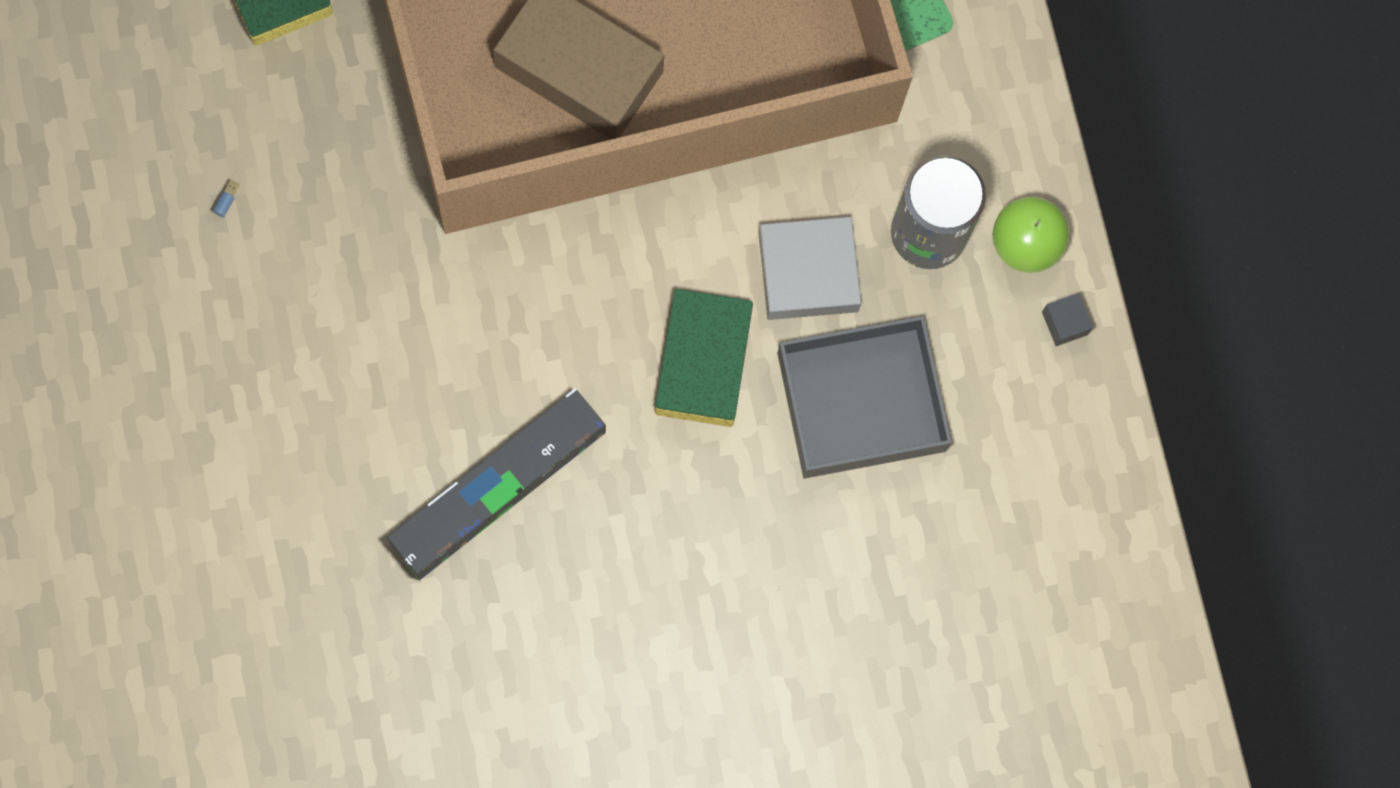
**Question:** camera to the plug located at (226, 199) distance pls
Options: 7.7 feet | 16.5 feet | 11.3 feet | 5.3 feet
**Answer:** 7.7 feet

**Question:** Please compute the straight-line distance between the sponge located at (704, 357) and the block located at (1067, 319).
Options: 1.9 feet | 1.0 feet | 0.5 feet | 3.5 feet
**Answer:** 1.0 feet

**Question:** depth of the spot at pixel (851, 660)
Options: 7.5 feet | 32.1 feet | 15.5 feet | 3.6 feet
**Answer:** 7.5 feet

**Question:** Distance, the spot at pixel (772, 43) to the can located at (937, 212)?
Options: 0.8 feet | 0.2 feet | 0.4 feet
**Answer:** 0.8 feet

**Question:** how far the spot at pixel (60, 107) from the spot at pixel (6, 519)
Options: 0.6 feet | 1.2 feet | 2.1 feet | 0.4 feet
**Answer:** 1.2 feet

